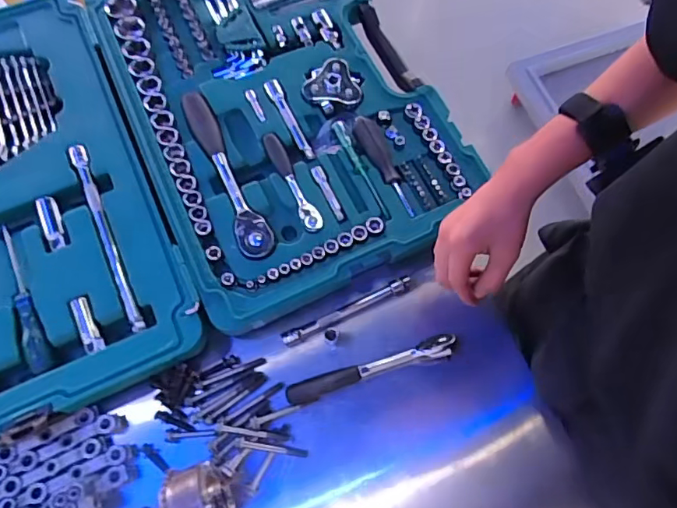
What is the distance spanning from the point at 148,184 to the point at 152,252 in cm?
8.6

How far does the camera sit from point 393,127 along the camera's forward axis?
0.66m

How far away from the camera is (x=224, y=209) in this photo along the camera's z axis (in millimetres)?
625

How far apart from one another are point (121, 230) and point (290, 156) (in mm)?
215

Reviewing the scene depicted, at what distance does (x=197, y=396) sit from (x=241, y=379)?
49 millimetres

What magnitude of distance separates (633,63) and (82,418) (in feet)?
2.05

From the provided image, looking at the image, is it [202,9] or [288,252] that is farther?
[202,9]

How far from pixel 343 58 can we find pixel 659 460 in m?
0.57

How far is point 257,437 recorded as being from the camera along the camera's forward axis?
557 mm

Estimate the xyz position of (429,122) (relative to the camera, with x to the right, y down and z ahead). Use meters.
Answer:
(0.117, -0.168, 0.656)

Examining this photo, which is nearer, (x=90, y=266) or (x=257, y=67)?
(x=90, y=266)

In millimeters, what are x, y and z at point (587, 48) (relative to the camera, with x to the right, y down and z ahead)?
(723, -596, 1459)

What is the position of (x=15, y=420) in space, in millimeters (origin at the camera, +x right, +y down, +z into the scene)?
(-321, 166, 540)

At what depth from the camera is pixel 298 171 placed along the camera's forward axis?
64.0 centimetres

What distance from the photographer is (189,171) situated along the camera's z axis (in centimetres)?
64.4

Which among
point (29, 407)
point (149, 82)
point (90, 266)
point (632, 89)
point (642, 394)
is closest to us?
point (642, 394)

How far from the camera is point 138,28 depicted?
0.73 meters

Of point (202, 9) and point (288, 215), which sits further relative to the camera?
point (202, 9)

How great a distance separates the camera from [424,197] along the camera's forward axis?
62.4 cm

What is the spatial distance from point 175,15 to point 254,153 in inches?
10.26

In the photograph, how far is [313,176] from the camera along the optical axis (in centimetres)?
63.7

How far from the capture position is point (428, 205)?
0.62 m

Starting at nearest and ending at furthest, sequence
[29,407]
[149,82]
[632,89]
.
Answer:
[632,89] → [29,407] → [149,82]
